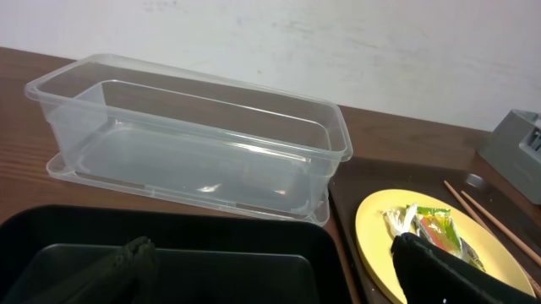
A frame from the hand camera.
Of the brown tray seen at (365, 176) and the yellow plate seen at (374, 239), the fingers are closer to the yellow plate.
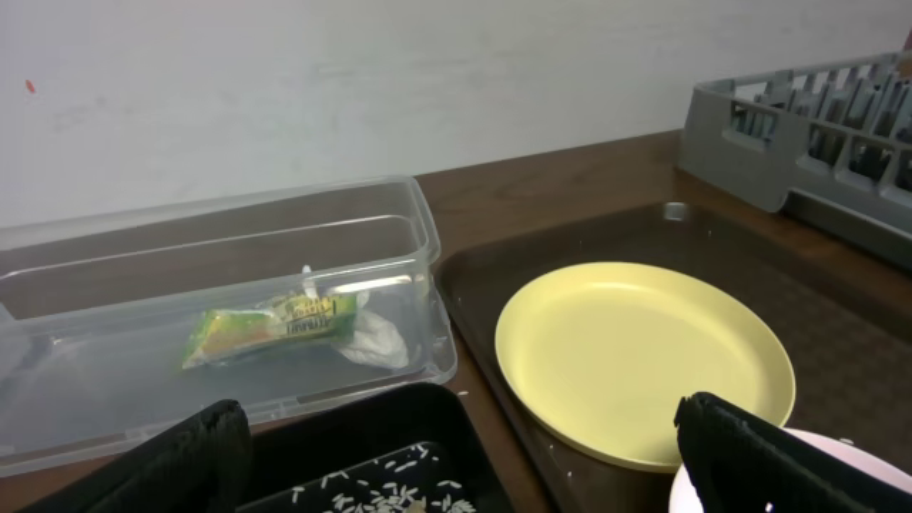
Of the brown tray seen at (844, 334) and the green-yellow wrapper seen at (295, 318), the fingers are closer to the green-yellow wrapper.
